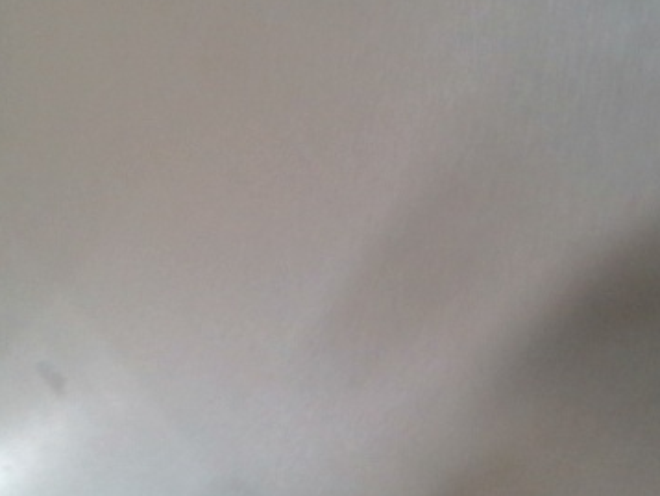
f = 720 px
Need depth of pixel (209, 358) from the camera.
324 mm

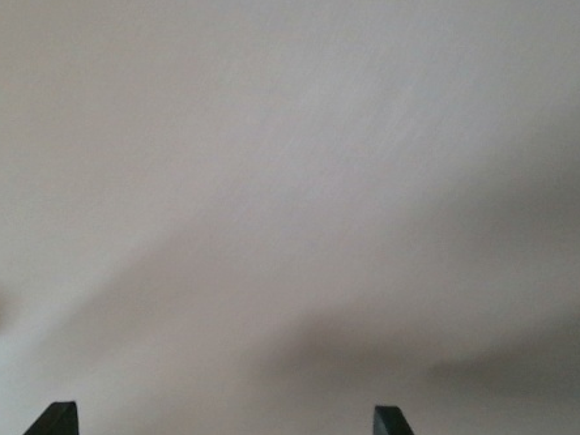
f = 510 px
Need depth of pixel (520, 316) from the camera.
177 mm

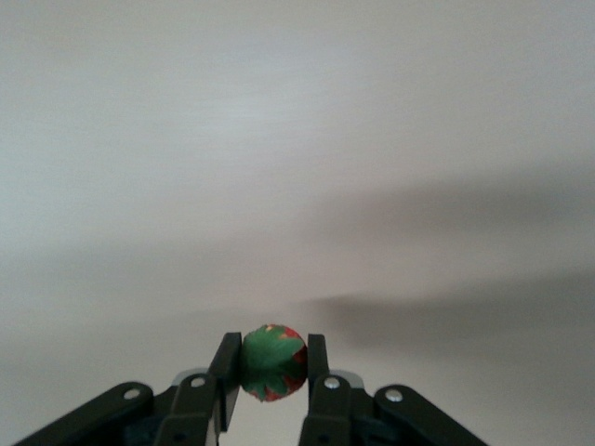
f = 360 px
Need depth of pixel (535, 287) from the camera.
189 mm

